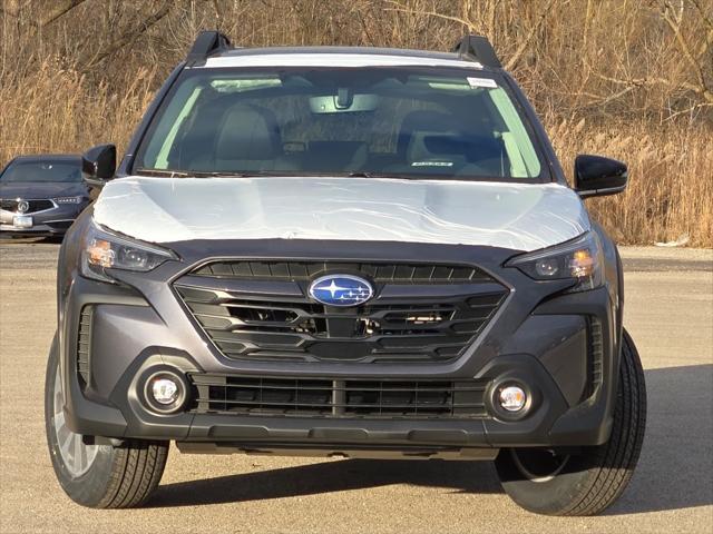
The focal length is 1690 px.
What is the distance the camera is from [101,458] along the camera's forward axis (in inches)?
250

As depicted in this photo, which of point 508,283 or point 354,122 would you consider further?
point 354,122

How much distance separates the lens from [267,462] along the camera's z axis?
7.71m

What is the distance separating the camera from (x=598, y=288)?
19.6 feet

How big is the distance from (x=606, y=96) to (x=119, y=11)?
1607 centimetres

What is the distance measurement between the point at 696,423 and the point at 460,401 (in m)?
3.49

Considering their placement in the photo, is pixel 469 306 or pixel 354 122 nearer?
pixel 469 306

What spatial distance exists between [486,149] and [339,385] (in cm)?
184

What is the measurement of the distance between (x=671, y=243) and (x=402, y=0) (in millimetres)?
14128

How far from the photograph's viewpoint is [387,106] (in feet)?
24.2

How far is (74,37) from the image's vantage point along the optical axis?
4503cm

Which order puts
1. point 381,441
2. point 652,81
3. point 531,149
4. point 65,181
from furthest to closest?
point 652,81 > point 65,181 > point 531,149 > point 381,441

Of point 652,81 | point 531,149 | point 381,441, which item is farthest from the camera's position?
point 652,81

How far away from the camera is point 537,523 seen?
6.53 metres

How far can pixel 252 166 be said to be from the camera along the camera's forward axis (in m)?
6.95

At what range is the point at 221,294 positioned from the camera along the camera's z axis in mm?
5668

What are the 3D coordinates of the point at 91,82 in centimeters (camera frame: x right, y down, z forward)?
(-656, -457, 4194)

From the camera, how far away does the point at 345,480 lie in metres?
7.37

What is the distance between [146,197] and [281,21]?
1406 inches

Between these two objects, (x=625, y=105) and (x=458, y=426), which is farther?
(x=625, y=105)

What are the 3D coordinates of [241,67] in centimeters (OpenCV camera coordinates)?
(-51, -89, 754)

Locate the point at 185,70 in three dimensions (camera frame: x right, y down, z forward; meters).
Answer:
(-0.76, -0.88, 7.55)

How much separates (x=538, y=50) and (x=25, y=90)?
10811mm
